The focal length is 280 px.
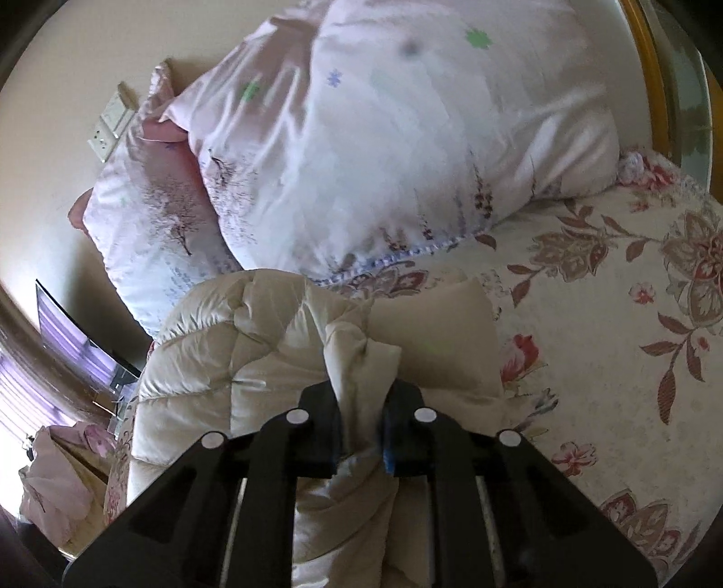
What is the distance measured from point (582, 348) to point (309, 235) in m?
0.272

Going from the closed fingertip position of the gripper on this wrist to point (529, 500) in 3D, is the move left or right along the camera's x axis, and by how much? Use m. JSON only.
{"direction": "right", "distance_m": 0.040}

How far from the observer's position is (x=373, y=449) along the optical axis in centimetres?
8.9

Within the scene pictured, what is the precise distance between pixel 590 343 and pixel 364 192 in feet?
0.747

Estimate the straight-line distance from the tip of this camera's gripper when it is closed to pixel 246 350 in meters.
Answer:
0.060

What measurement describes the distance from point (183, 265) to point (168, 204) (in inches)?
3.83

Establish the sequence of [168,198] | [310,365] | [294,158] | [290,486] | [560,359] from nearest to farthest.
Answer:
[290,486] → [310,365] → [560,359] → [294,158] → [168,198]

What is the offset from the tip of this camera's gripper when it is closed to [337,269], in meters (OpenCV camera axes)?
(-0.026, -0.066, 0.180)

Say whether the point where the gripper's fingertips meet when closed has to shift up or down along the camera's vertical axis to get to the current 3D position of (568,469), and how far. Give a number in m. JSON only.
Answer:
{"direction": "down", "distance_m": 0.070}

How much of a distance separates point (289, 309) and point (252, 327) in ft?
0.072

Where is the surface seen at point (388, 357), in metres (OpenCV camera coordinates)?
(0.011, 0.023, 0.103)

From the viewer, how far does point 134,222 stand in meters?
0.323

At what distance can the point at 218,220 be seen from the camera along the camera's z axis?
358mm

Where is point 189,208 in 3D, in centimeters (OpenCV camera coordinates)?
(-24.7, -12.6, 33.0)

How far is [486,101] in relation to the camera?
0.544ft

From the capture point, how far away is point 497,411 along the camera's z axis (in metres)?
0.111

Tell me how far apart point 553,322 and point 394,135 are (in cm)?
19.9

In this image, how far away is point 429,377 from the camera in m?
0.114

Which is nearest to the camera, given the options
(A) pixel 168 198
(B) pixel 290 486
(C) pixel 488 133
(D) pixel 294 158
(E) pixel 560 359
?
(B) pixel 290 486

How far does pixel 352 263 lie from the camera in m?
0.300

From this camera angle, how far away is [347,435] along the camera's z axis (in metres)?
0.088

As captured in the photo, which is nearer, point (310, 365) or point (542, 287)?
point (310, 365)

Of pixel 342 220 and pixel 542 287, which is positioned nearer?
pixel 542 287

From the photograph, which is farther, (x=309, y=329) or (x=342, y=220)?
(x=342, y=220)

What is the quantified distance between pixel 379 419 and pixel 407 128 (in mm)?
212

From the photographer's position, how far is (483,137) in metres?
0.186

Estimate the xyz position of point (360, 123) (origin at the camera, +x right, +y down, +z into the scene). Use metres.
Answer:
(0.000, -0.149, 0.206)
